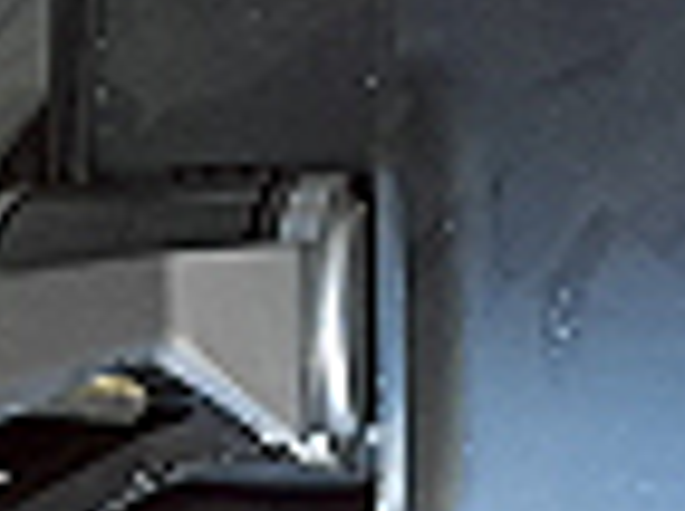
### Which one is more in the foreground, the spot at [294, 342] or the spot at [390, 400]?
spot at [294, 342]

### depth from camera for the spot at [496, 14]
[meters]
0.399

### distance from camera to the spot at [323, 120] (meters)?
0.443

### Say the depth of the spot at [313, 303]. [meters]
0.325

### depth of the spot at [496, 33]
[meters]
0.399

